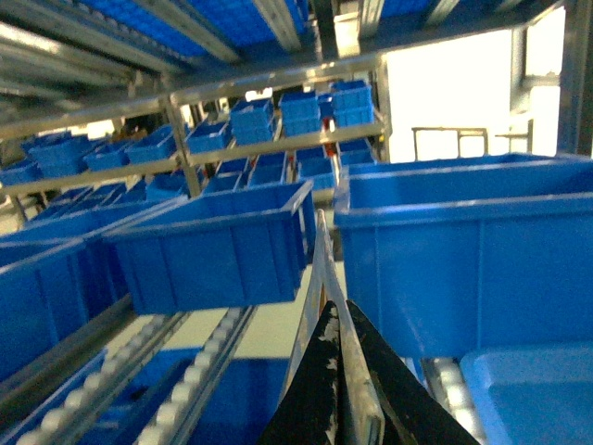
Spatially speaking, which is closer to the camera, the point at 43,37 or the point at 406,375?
the point at 406,375

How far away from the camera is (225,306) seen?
0.668 m

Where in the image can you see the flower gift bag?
(320,251)

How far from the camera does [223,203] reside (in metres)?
1.021

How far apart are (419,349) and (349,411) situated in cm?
36.3

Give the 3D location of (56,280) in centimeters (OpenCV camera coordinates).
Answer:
(-39.2, 7.9, 57.9)

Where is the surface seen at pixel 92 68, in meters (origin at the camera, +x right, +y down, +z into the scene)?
(-0.489, -0.369, 0.844)

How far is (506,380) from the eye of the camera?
0.373 m

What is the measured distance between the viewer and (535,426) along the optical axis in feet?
1.052

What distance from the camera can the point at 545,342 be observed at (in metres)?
0.385

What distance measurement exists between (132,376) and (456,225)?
21.07 inches

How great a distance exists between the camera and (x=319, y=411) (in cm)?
6.3

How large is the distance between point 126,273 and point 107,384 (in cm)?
20.4

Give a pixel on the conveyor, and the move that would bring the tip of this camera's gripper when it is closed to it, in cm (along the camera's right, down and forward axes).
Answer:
(199, 372), offset (-15.4, 17.0, 40.4)

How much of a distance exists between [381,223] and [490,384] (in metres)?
0.197

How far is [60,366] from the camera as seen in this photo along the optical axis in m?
0.537

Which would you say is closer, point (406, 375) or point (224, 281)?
point (406, 375)

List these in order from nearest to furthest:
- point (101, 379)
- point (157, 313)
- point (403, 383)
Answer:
point (403, 383) → point (101, 379) → point (157, 313)

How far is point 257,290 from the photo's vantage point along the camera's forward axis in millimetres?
656
